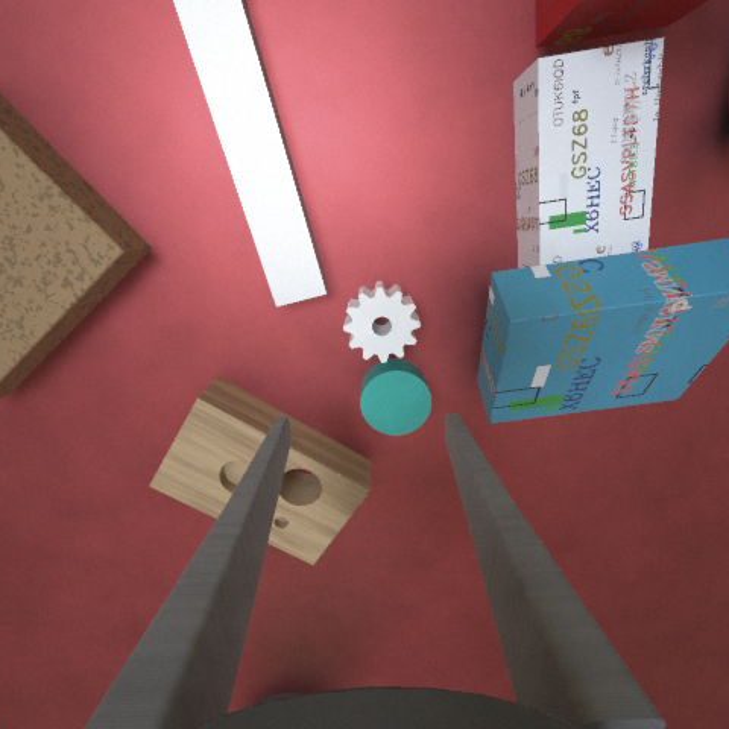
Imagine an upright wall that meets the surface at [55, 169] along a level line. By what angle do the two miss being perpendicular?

~90°

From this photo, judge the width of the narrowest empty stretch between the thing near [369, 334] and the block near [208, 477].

~6.3 cm

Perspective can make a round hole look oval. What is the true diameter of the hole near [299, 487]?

~2.5 cm

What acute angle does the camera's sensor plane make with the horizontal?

~20°

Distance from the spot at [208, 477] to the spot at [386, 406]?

~10.8 cm

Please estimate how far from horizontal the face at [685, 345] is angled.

~33°

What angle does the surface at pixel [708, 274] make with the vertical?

~33°

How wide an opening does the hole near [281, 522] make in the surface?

~0.8 cm

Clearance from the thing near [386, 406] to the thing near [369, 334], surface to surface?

~0.7 cm

